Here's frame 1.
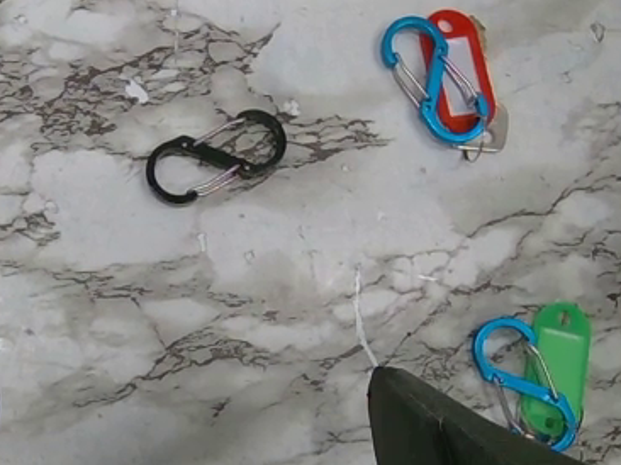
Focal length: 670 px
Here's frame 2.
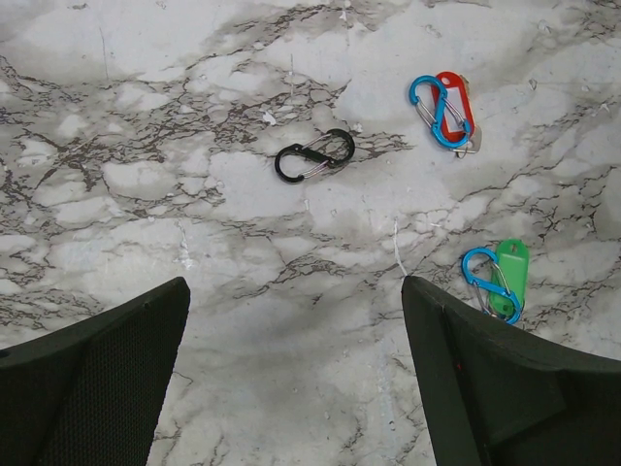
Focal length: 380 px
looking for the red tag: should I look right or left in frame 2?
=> right
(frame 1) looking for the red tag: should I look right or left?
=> right
